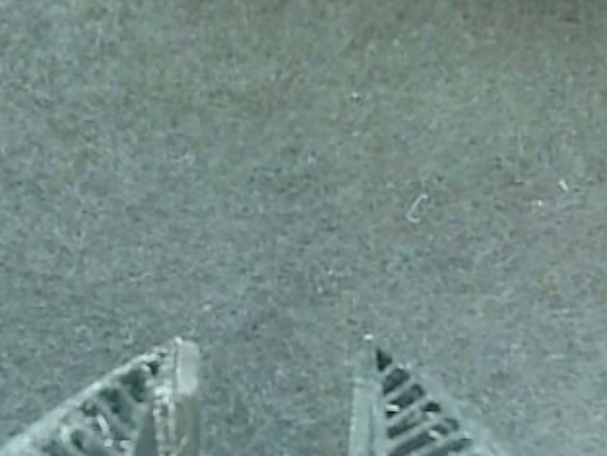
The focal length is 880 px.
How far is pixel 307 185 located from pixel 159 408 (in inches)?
1.86

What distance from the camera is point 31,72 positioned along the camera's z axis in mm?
151

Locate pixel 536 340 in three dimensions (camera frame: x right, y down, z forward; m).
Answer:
(0.036, 0.018, 0.143)

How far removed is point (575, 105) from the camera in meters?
0.147

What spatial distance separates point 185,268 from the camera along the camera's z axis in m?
0.146

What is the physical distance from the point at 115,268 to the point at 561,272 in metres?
0.072

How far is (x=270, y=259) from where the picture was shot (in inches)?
5.74

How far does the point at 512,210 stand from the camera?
0.145 metres

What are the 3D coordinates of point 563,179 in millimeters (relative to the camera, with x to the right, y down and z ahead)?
(41, -8, 146)

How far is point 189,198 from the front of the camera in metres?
0.147

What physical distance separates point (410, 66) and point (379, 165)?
0.68 inches

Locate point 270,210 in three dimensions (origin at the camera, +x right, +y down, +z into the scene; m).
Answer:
(-0.005, -0.003, 0.147)

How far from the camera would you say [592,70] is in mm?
147

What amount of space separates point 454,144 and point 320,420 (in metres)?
0.050

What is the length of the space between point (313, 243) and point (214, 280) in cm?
1.8

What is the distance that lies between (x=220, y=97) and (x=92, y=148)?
0.024 meters

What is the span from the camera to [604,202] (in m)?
0.145

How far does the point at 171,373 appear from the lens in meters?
0.123
